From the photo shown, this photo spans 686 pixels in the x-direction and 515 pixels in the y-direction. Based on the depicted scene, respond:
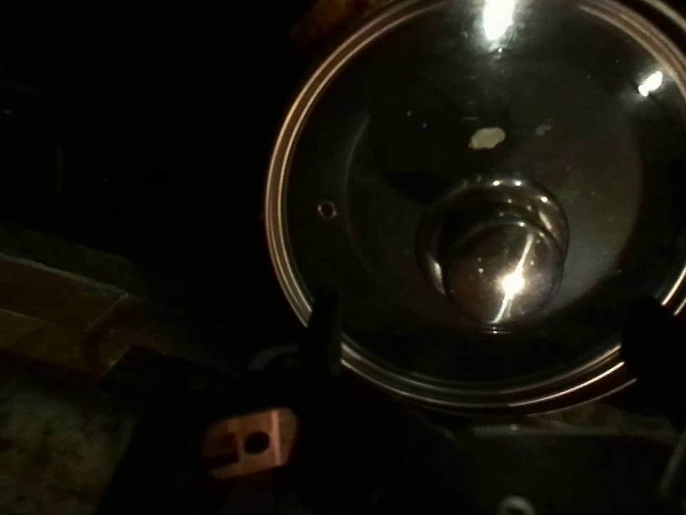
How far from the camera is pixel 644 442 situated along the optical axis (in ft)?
0.296

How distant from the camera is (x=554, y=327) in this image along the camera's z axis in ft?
0.804

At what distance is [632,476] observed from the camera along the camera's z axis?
0.267 ft

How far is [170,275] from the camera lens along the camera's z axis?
36.9 cm

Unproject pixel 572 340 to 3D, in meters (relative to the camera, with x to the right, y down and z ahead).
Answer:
(0.110, 0.040, 0.245)

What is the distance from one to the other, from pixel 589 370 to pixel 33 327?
1.065 feet

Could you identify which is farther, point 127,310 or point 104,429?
point 127,310

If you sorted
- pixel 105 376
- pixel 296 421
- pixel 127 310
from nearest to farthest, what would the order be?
pixel 296 421
pixel 105 376
pixel 127 310

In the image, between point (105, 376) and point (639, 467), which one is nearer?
point (639, 467)

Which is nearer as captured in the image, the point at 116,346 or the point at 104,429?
the point at 104,429

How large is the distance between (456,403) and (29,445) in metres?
0.185

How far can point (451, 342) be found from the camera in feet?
0.841

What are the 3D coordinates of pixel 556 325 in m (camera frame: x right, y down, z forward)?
(0.102, 0.032, 0.244)

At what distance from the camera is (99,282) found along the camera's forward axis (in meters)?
0.385

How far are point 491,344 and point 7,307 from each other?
0.999 feet

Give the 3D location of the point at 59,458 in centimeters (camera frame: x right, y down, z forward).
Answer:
(-11.3, 8.1, 21.9)

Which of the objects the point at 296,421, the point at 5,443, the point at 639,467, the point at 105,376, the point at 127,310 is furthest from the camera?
the point at 127,310

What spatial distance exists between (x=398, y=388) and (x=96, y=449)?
13.2 centimetres

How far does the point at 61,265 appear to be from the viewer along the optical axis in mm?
385

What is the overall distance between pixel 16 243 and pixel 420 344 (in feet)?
0.981

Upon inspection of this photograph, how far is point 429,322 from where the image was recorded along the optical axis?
0.833 ft

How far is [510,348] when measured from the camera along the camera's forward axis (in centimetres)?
25.3

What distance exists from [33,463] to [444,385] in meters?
0.180
